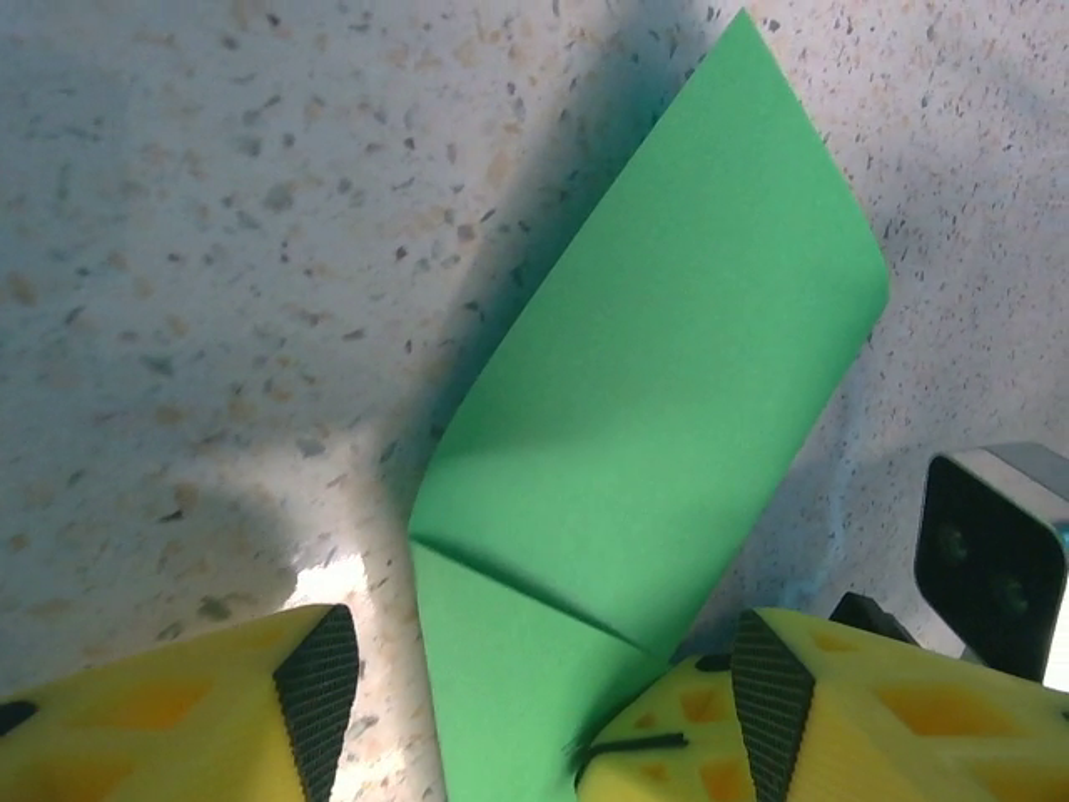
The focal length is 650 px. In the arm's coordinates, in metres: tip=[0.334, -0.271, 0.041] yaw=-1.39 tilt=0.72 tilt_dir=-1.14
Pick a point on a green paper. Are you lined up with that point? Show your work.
Green paper: at (528, 680)
Going straight down, the gripper lands at: (450, 567)
Offset right in the image: about 0.016 m
Offset up in the image: about -0.031 m
Image right, in the arm's axes = (cos(yaw), sin(yaw)) = (cos(-1.39), sin(-1.39)) = (0.180, -0.984)
Image up, in the arm's axes = (-sin(yaw), cos(yaw)) = (0.984, 0.180)
Move = offset right * image right + offset up * image up = 0.016 * (0.180, -0.984) + (-0.031) * (0.984, 0.180) = (-0.028, -0.021) m
Target = tip + move = (0.334, -0.271) + (-0.028, -0.021) = (0.306, -0.292) m
Distance to move = sqrt((-0.028)^2 + (-0.021)^2) = 0.035 m
Lined up (within 0.02 m)? 0.035 >= 0.02, so no
